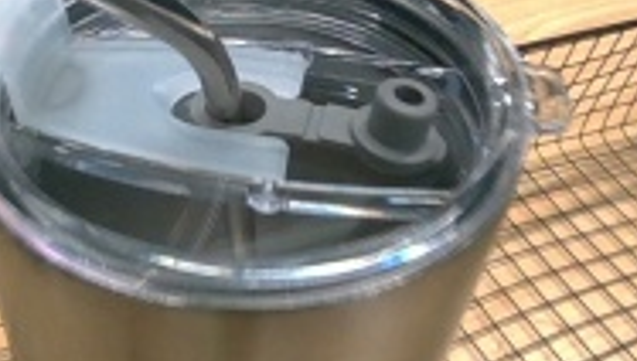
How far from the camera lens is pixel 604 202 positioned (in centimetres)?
33.7

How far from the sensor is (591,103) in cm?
38.9

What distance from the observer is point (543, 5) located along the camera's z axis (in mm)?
451

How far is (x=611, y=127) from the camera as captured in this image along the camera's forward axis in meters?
0.377

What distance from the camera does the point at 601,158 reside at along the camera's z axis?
1.182 feet

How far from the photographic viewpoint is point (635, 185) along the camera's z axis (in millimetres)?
348

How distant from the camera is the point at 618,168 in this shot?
1.167 feet
